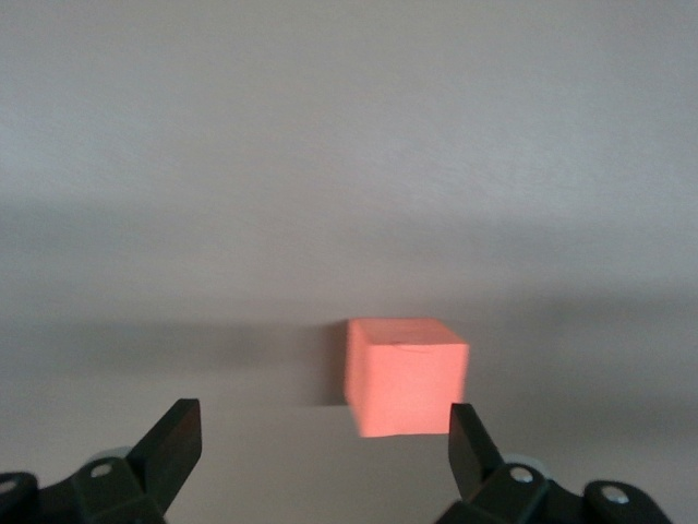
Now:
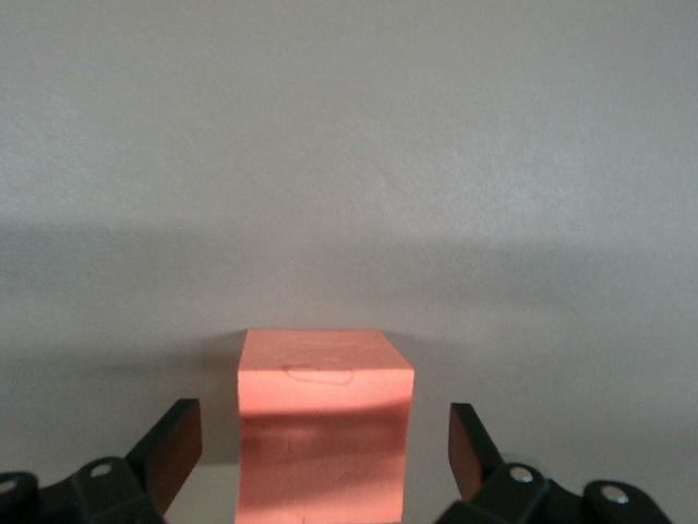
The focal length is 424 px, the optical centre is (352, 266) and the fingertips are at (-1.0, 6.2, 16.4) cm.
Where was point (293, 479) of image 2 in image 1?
[396, 409]
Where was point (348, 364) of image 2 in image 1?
[427, 340]
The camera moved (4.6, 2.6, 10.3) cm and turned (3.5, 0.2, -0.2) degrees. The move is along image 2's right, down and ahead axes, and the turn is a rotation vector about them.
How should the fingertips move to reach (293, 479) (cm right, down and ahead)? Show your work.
In image 1: (396, 409)
Lens distortion: small
With the camera's turn undone = (396, 409) rotated by (-3.5, -0.2, 0.2) degrees = (395, 439)
Parallax in x = 395 - 293 = 102 px
Pixels from centre = 395 - 352 = 43 px
Depth = (focal length * move right - pixels from centre * move ahead) / parallax = (424 * 4.6 - 43 * 10.3) / 102 = (1950.4 - 442.9) / 102 = 1507.5 / 102 = 14.8 cm
Right of the camera = (x - centre x) * depth / focal length = (293 - 352) * 14.8 / 424 = -2.1 cm
Down from the camera = (y - centre y) * depth / focal length = (479 - 266) * 14.8 / 424 = 7.4 cm
From the fingertips = (right, down, depth) - fingertips = (-2.1, 7.4, 14.8) - (-1.0, 6.2, 16.4) = (-1.1, 1.2, -1.6) cm
If I closed now, would that point be between the fingertips? maybe
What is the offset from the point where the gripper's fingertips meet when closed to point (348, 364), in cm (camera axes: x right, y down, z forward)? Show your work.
In image 1: (427, 340)
Lens distortion: small
With the camera's turn undone = (427, 340) rotated by (-3.5, -0.2, 0.2) degrees = (426, 367)
Parallax in x = 426 - 348 = 78 px
Pixels from centre = 426 - 352 = 74 px
Depth = (focal length * move right - pixels from centre * move ahead) / parallax = (424 * 4.6 - 74 * 10.3) / 78 = (1950.4 - 762.2) / 78 = 1188.2 / 78 = 15.2 cm
Right of the camera = (x - centre x) * depth / focal length = (348 - 352) * 15.2 / 424 = -0.1 cm
Down from the camera = (y - centre y) * depth / focal length = (364 - 266) * 15.2 / 424 = 3.5 cm
From the fingertips = (right, down, depth) - fingertips = (-0.1, 3.5, 15.2) - (-1.0, 6.2, 16.4) = (0.9, -2.7, -1.2) cm
If I closed now, would that point be between the fingertips? no
